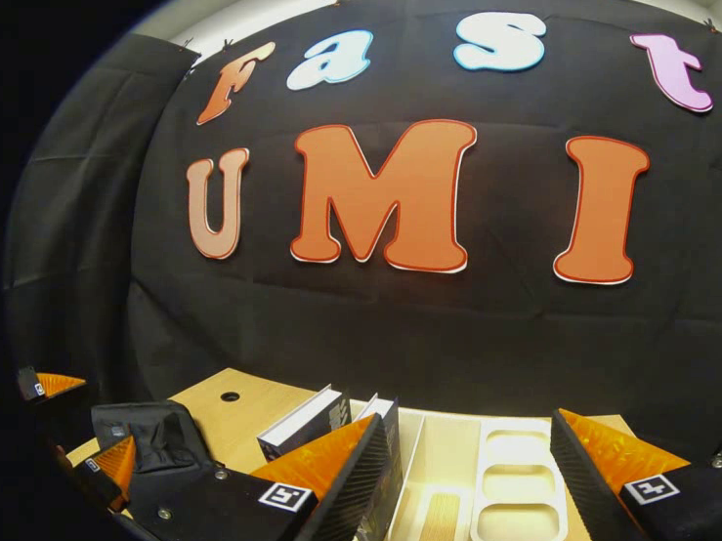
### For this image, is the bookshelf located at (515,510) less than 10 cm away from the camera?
no

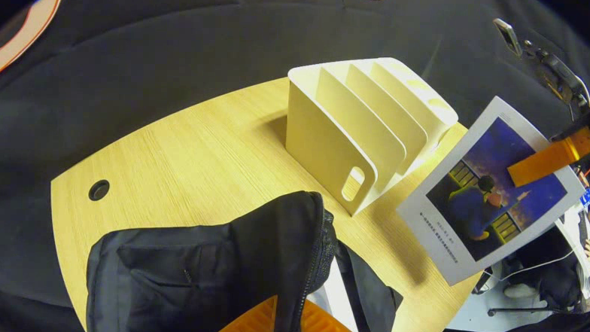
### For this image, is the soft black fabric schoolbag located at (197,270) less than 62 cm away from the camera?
yes

